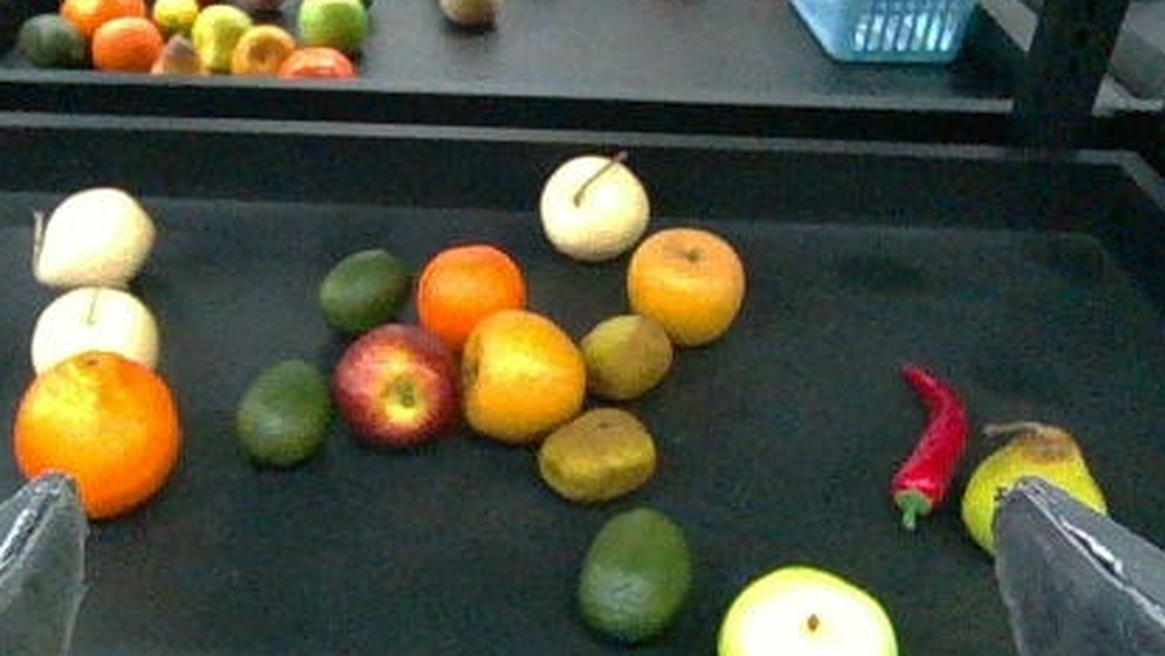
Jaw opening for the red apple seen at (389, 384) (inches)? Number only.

3.1

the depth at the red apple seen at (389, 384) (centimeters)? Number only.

71.2

